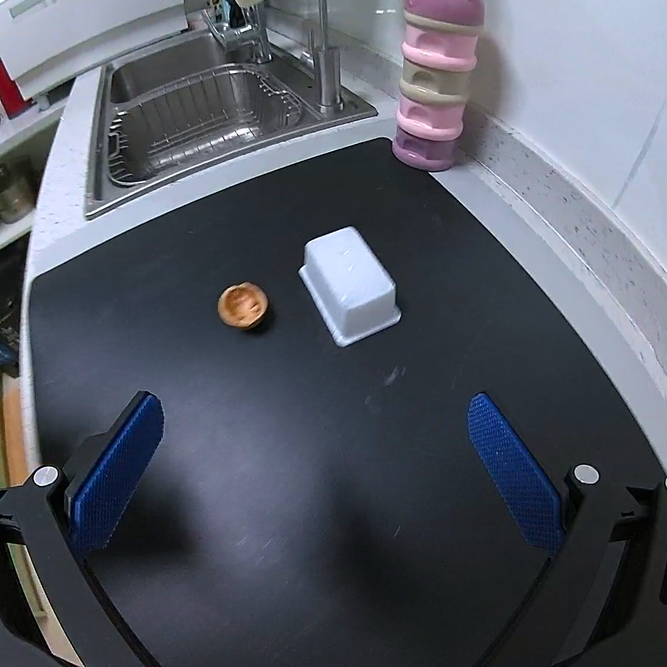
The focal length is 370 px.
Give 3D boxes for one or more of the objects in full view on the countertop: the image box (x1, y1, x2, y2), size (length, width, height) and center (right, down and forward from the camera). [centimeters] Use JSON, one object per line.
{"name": "white plastic box", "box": [299, 227, 401, 347], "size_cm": [7.3, 4.9, 3.7], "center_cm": [1.0, -3.3, 27.0]}

